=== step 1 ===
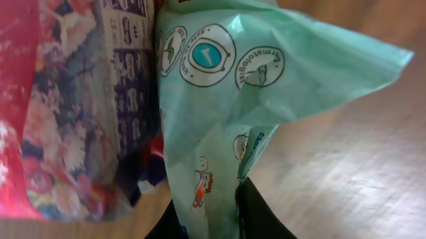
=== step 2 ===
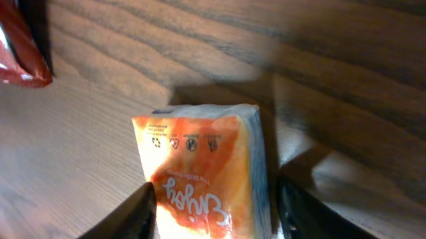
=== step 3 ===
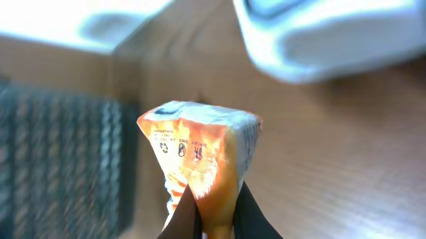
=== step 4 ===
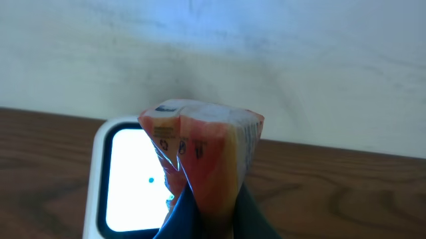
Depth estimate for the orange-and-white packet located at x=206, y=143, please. 6.5 centimeters
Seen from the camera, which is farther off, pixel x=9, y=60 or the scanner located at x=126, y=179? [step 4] pixel x=9, y=60
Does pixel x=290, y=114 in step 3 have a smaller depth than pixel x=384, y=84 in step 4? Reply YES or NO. YES
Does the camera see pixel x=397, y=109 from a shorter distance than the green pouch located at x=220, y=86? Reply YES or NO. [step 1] NO
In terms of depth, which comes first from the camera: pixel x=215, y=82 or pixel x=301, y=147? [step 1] pixel x=215, y=82
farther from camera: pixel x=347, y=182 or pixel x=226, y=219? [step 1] pixel x=347, y=182
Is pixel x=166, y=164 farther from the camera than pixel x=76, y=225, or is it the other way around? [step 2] pixel x=76, y=225
